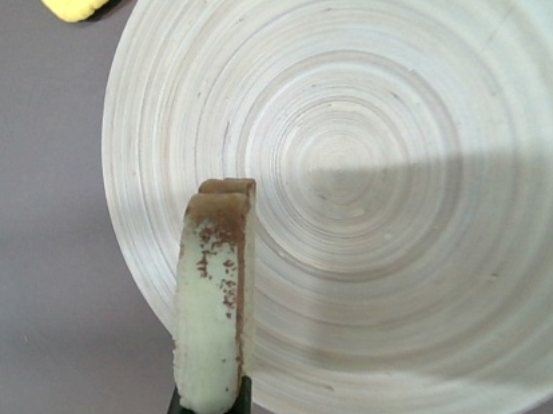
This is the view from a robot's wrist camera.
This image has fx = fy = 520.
Who's closer to the camera, pixel <322, 59> or the toast at <214, 297>?
The toast at <214, 297>.
Find the distance between pixel <341, 114> and the camera. I need it in mm.
290 mm.
distance camera the plate at <417, 162>
I need it in mm.
279 mm.
quick q: pixel <185, 365> farther from cam than pixel <274, 213>? Answer yes or no.
No.
Which one is farther, camera-wise: pixel <104, 313> or pixel <406, 200>?
Pixel <104, 313>.
Need depth of pixel <31, 407> from the camera. I need it in mm.
476 mm.
how far between the toast at <214, 297> and pixel <322, 59>
I need it in mm.
199 mm.
